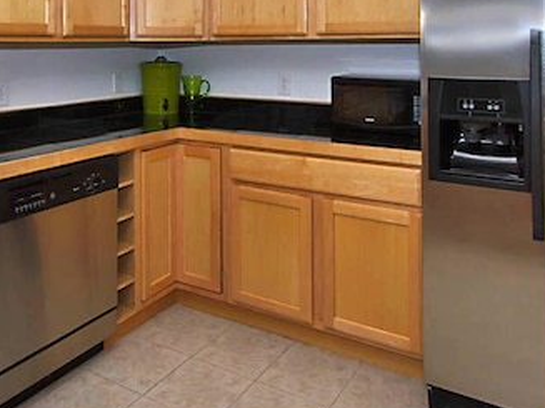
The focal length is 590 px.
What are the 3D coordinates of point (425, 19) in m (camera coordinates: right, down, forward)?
(0.54, -0.66, 2.11)

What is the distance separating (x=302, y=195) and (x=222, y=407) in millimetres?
940

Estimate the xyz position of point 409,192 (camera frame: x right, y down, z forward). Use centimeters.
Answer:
(54, -6, 246)

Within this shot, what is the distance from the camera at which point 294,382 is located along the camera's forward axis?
2.60 meters

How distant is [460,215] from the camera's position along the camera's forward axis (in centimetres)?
219

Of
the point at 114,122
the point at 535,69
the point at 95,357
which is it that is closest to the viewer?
the point at 535,69

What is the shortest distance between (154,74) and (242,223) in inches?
43.9

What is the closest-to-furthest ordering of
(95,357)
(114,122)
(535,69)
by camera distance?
1. (535,69)
2. (95,357)
3. (114,122)

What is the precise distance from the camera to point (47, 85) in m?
2.93

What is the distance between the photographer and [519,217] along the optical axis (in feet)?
6.85

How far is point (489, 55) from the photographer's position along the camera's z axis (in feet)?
6.70

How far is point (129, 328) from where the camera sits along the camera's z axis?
2.93 metres

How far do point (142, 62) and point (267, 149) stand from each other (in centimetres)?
128

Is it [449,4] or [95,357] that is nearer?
[449,4]

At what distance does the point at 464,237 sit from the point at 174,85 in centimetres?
193

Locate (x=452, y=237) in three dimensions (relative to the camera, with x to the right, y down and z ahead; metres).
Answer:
(0.63, 0.11, 2.21)

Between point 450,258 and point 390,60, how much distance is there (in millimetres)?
1171

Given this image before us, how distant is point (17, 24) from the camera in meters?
2.28

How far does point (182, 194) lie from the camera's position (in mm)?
3038

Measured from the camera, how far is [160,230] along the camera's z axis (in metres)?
2.98

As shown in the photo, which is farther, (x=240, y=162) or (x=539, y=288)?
(x=240, y=162)

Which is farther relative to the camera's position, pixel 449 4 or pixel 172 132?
pixel 172 132

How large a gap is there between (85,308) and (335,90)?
1531 millimetres
